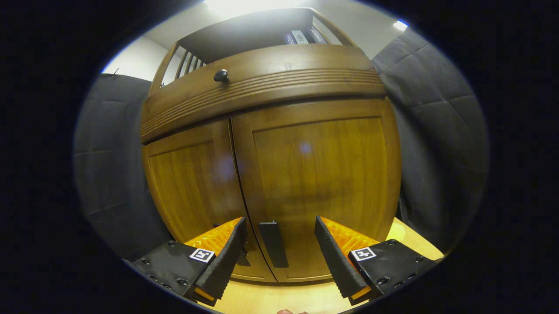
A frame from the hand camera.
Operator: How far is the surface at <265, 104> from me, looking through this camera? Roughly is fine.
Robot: About 20cm
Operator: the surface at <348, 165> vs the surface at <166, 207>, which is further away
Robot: The surface at <166, 207>
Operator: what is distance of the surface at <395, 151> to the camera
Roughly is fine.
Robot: About 18cm
